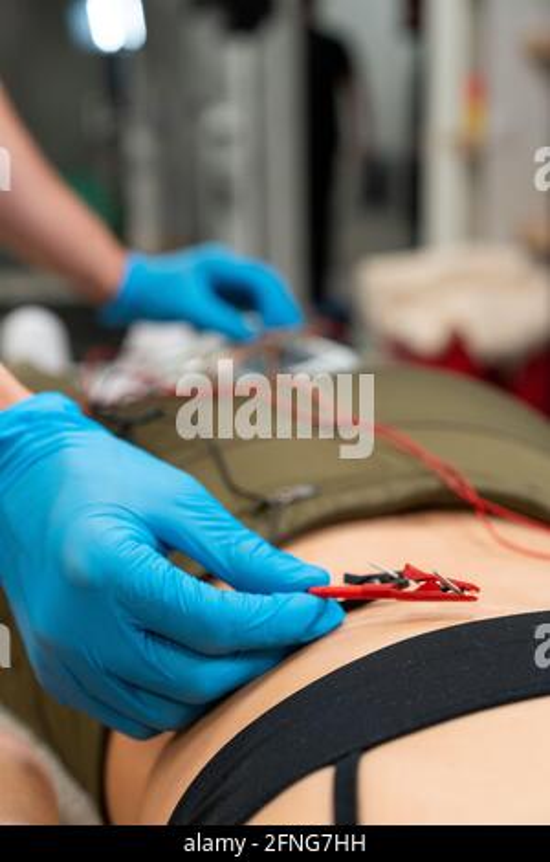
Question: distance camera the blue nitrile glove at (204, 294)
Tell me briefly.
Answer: Its depth is about 1.48 m.

